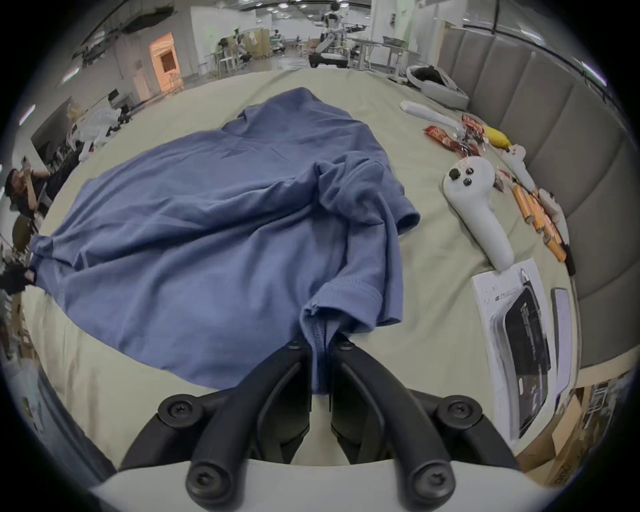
**What is the true 3D distance from the spot at pixel (192, 360) to the spot at pixel (399, 132)?**
14.4 in

**If I'm looking through this camera, how far away is the spot at pixel (403, 333)?**
4.6 in

**Which object lies further away from the lens, the spot at pixel (399, 132) or the spot at pixel (355, 405)?**
The spot at pixel (399, 132)

**Compare the depth of the spot at pixel (192, 360) and the spot at pixel (302, 209). Which is farther?**
The spot at pixel (302, 209)

**Quick sanity check: the spot at pixel (290, 339) more than 2.1 in out from the camera?**
Yes

**Please tell me the depth of the spot at pixel (339, 231) as seen from the camera.**
5.8 in

**what is distance between the spot at pixel (339, 231) and the spot at pixel (290, 339)**
3.4 in

